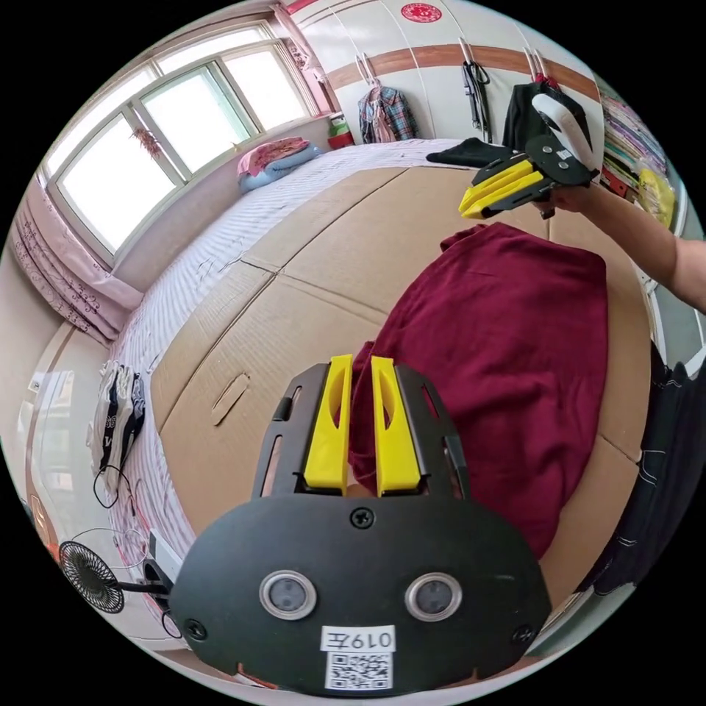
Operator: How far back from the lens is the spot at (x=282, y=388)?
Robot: 44.7 cm
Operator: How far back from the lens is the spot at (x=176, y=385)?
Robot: 62.2 cm
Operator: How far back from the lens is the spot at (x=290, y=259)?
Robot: 70.3 cm
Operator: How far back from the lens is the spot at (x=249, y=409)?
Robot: 45.4 cm
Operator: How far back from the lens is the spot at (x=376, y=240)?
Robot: 58.8 cm
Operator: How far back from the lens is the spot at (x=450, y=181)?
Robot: 68.4 cm
